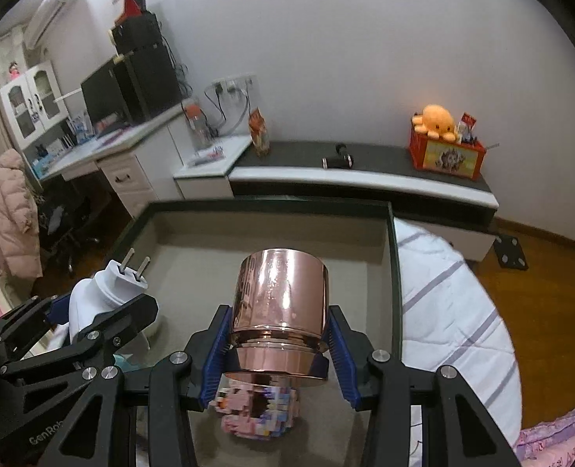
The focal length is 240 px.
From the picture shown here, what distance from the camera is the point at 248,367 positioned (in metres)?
0.078

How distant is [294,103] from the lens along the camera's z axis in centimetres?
104.6

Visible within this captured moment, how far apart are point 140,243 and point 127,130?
1022 millimetres

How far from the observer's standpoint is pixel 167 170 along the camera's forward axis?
3.341 feet

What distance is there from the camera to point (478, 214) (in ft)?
2.483

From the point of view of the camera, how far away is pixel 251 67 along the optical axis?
0.949 m

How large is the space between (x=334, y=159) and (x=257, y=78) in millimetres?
563

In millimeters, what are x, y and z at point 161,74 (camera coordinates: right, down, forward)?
(-600, -801, 875)

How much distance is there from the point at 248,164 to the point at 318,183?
356 mm

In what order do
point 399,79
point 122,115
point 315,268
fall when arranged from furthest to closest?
1. point 122,115
2. point 399,79
3. point 315,268

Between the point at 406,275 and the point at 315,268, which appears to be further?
the point at 406,275

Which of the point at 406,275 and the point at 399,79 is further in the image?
the point at 399,79

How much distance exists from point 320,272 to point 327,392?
0.105m

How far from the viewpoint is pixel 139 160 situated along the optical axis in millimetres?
849

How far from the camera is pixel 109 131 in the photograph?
42.73 inches

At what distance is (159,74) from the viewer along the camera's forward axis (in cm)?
86.8

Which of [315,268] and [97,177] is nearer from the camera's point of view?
[315,268]

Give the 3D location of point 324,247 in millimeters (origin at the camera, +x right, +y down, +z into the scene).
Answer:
(38, 14, 244)

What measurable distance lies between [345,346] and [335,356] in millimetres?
12

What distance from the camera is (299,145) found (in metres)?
1.132

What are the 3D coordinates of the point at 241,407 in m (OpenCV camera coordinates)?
(-0.029, 0.112, 0.125)

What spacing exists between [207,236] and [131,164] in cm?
85.9

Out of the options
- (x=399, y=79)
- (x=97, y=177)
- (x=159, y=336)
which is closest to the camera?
(x=159, y=336)
